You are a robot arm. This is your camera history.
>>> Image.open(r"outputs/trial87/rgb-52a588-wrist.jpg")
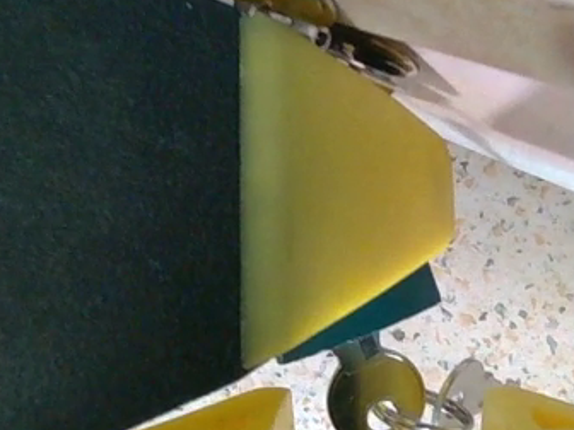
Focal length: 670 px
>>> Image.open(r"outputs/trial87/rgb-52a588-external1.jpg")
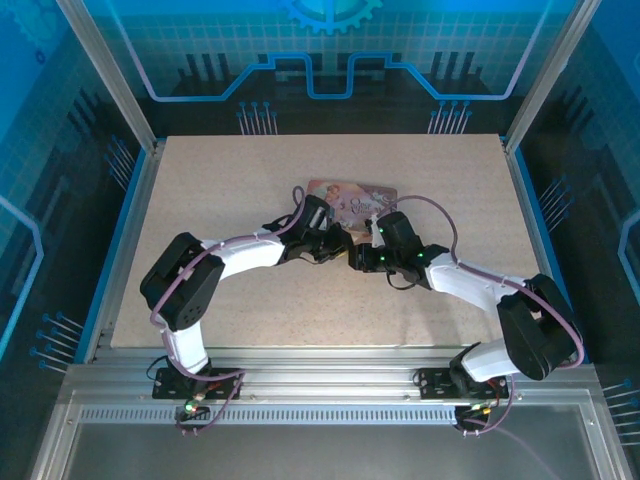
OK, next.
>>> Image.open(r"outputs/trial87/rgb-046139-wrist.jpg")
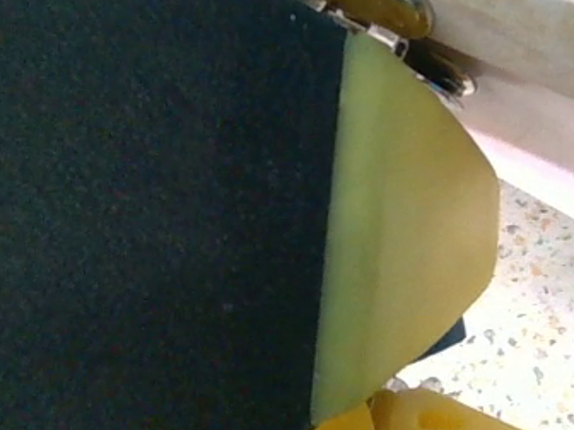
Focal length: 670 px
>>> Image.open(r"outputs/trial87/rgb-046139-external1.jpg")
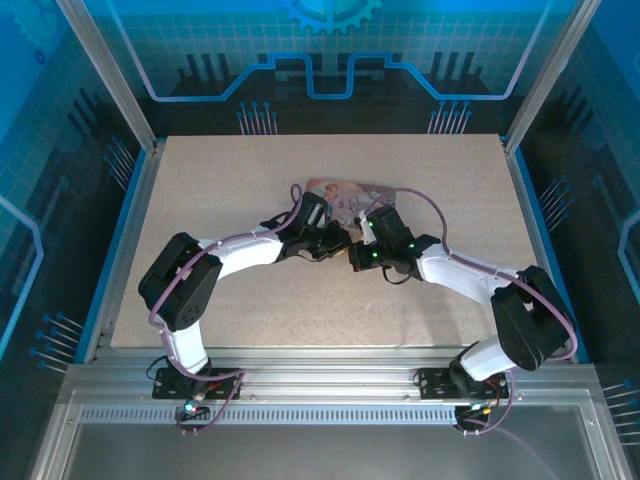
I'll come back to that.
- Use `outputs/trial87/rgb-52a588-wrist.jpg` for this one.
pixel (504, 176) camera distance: 16.7 cm.
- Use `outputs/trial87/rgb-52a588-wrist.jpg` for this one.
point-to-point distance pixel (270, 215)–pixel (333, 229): 0.9 cm.
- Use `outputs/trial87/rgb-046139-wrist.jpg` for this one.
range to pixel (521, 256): 16.5 cm.
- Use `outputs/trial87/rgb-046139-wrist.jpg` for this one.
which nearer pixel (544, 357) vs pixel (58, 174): Pixel (58, 174).
